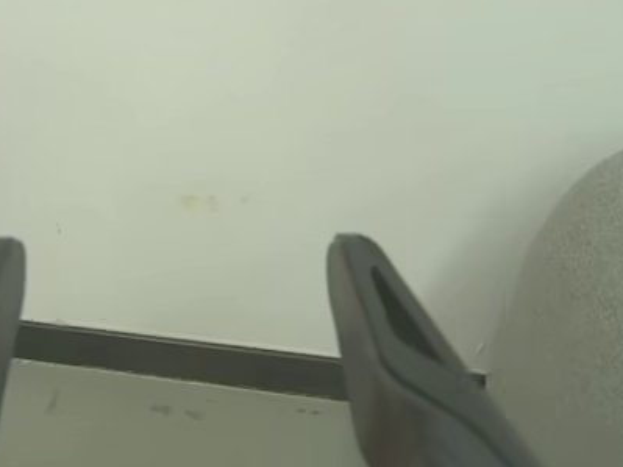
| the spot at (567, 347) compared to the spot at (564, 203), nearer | the spot at (567, 347) |
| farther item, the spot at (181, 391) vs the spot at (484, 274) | the spot at (181, 391) |
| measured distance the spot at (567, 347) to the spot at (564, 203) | 125 millimetres |
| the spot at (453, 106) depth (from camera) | 551 millimetres |
